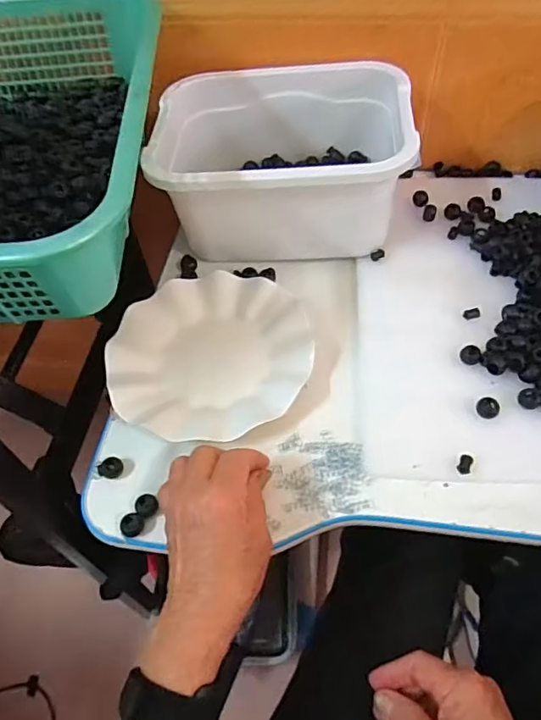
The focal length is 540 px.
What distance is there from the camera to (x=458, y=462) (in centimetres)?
41.8

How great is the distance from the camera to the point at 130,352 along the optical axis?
494 millimetres

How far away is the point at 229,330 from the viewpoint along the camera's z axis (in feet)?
1.697

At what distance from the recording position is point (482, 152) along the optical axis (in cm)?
63.5

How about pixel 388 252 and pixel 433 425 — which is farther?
pixel 388 252

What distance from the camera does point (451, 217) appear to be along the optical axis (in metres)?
0.582

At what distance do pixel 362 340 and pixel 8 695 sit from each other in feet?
3.094

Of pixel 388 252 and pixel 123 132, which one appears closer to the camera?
pixel 123 132

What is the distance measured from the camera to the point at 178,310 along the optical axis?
1.741 feet

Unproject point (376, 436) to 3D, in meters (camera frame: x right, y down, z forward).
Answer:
(0.088, 0.064, 0.448)

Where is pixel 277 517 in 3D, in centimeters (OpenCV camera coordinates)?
(0.6, 12.1, 41.2)

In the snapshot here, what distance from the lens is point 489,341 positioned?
48.2 centimetres

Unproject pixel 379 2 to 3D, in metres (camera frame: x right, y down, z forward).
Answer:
(0.110, -0.362, 0.542)

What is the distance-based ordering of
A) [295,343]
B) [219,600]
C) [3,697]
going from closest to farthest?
[219,600] → [295,343] → [3,697]

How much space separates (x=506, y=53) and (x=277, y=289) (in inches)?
13.58

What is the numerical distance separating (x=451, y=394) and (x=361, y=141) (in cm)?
32.3

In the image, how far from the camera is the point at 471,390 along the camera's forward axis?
461mm

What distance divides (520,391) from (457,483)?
0.327 feet

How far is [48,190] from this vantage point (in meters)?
0.438

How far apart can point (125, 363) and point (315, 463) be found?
0.633ft

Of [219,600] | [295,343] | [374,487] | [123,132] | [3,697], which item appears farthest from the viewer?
[3,697]

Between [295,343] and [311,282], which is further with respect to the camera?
[311,282]

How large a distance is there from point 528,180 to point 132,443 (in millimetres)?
536
